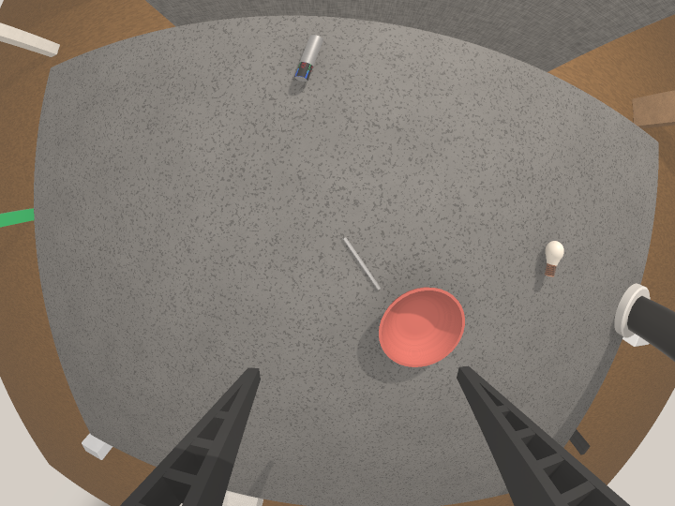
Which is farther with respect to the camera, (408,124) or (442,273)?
(442,273)

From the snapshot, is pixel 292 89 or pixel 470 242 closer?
pixel 292 89

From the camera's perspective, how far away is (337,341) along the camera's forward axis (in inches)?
12.22

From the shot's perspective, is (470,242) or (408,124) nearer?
(408,124)

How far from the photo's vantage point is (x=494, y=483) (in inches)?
15.02

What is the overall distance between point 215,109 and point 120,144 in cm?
13.8

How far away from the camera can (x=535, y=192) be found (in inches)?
10.60

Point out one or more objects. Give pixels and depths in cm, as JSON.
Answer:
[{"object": "bowl", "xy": [421, 327], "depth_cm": 30.1}, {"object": "battery", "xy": [308, 58], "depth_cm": 23.4}, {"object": "bulb", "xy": [553, 257], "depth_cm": 26.4}]

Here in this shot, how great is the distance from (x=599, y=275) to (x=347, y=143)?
385 millimetres

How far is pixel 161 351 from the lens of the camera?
0.32 metres

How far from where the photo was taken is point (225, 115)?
0.26 m

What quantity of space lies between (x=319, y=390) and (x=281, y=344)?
7.7cm

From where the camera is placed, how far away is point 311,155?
10.58 inches

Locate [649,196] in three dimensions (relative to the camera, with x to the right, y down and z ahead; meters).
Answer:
(0.494, -0.090, 0.259)

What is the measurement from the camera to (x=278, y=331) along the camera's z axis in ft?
1.01

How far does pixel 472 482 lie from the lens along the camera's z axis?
0.38 meters

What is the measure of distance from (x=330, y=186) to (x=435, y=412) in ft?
1.04

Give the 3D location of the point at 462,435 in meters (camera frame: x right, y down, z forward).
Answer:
(0.187, 0.272, 0.345)
